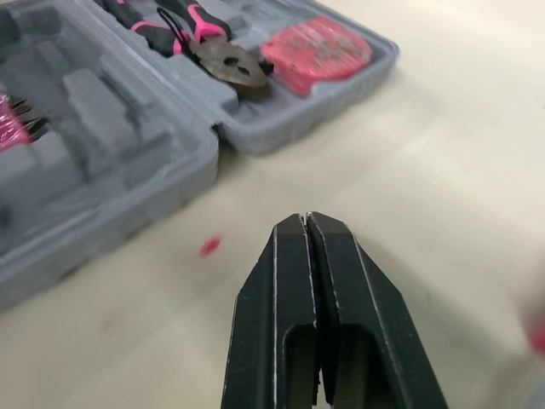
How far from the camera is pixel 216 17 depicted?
0.207 m

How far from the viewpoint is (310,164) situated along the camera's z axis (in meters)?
0.156

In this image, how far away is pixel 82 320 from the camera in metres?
0.114

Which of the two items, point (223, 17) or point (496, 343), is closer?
point (496, 343)

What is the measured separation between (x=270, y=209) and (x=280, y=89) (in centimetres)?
7.2

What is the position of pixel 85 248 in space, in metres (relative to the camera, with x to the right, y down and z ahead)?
(-0.069, 0.016, 0.120)

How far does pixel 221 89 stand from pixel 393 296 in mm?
137

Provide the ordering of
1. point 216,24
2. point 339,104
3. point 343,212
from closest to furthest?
point 343,212 → point 339,104 → point 216,24

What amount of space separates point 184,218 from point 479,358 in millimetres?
118

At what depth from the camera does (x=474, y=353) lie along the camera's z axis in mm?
109

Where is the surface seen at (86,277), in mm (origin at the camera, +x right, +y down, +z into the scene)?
(-71, 28, 124)

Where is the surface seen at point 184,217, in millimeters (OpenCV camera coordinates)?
(-38, 6, 140)

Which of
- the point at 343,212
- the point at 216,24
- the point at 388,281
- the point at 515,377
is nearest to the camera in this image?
the point at 388,281

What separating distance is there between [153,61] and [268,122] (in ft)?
0.255

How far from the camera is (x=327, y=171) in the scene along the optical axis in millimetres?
154

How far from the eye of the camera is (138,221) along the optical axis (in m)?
0.129

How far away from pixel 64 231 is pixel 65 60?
5.04 inches

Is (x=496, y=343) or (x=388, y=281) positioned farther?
(x=496, y=343)

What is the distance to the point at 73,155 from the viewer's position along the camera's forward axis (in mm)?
147

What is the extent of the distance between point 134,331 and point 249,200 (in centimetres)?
6.7

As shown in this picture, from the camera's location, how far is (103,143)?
0.149 m

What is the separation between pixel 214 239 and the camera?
135 mm

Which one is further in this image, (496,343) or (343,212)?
(343,212)
